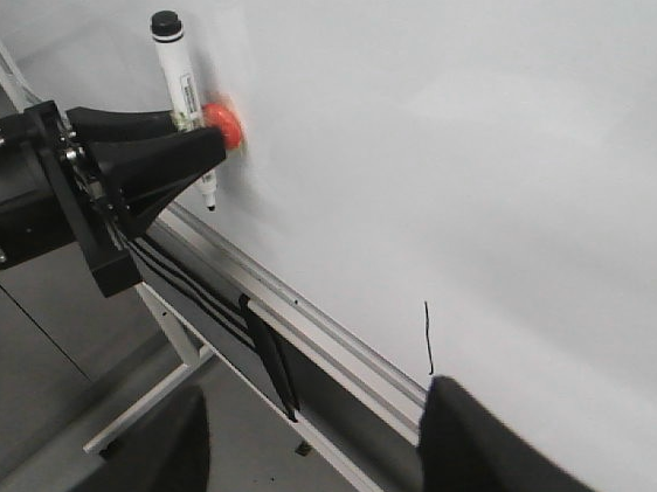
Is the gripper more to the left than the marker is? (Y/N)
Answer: N.
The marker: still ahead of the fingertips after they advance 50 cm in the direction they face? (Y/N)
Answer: N.
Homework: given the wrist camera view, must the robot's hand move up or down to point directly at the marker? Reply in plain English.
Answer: Direction: up.
